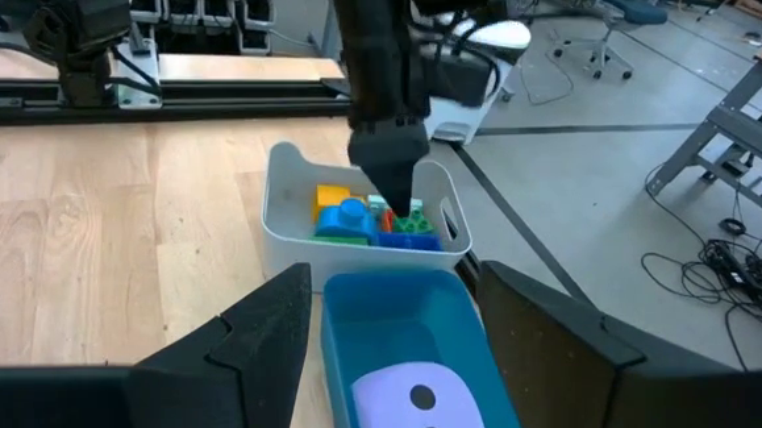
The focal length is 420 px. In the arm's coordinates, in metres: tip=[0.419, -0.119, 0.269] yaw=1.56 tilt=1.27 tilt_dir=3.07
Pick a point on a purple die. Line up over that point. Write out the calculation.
Purple die: at (409, 401)
Spot straight below the gripper: below the picture
Gap right in the picture ~ 0.060 m
Gap up in the picture ~ 0.060 m
Picture right, in the arm's axes = (cos(yaw), sin(yaw)) = (cos(1.56), sin(1.56)) = (0.011, 1.000)
Picture up, in the arm's axes = (-sin(yaw), cos(yaw)) = (-1.000, 0.011)
Move = gap right * picture right + gap up * picture up = 0.060 * (0.011, 1.000) + 0.060 * (-1.000, 0.011) = (-0.059, 0.061) m
New position = tip + move = (0.419, -0.119) + (-0.059, 0.061) = (0.360, -0.058) m
Distance to move = sqrt((-0.059)**2 + 0.061**2) = 0.085 m
Already lined up (within 0.02 m)? 0.085 >= 0.02, so no
